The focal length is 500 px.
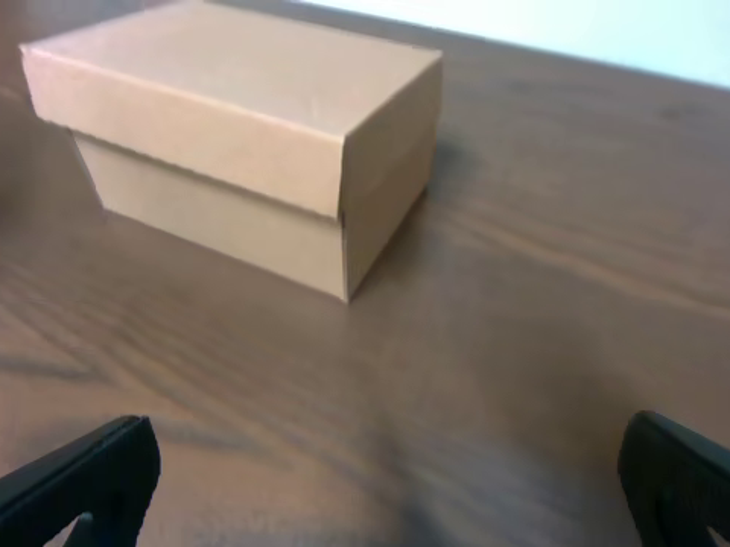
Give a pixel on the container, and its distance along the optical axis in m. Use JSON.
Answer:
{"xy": [238, 129], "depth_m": 0.227}

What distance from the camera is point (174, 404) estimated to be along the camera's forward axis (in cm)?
24.5

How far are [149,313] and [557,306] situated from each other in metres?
0.24

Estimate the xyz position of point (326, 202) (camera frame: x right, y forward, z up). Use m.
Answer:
(-0.017, 0.226, 0.032)

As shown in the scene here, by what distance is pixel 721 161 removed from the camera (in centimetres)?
39.5

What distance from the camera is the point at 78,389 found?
0.25 m

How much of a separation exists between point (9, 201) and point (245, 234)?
194 mm

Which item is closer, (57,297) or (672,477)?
(672,477)

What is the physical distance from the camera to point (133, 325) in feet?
0.91

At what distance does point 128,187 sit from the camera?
312 millimetres

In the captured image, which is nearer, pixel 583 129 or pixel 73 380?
pixel 73 380

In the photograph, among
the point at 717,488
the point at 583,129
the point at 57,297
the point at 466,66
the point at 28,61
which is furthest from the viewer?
the point at 466,66

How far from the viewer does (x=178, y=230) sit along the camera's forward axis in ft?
1.05

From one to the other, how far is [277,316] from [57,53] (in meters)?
0.18

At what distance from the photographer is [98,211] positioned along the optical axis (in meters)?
0.34

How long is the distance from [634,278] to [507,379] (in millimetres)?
120

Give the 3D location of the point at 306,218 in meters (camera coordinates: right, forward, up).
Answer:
(-0.029, 0.251, 0.028)

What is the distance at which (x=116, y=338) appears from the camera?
0.896 ft
